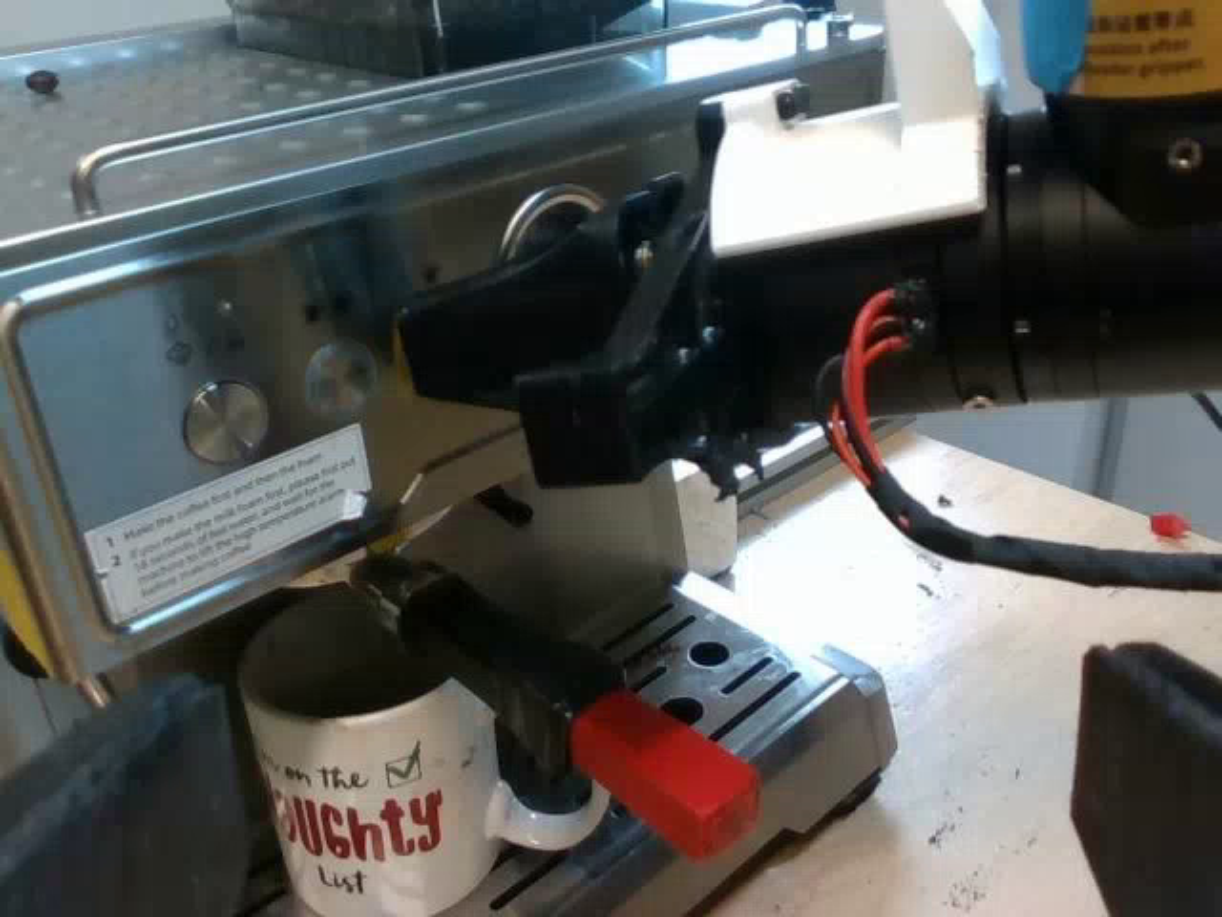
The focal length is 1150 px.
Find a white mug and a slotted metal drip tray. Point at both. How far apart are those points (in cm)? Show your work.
White mug: pixel (392, 801), depth: about 37.8 cm
Slotted metal drip tray: pixel (804, 717), depth: about 48.8 cm
Offset across the image: about 15.1 cm
Depth offset = 48.8 - 37.8 = 11.0 cm
Distance = sqrt(offset across the image^2 + depth offset^2) = sqrt(15.1^2 + 11.0^2) = 18.7 cm
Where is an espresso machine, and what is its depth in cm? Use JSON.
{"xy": [218, 428], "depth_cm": 26.5}
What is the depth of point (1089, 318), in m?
0.215
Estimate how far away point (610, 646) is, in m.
0.535
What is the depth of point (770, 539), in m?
0.721
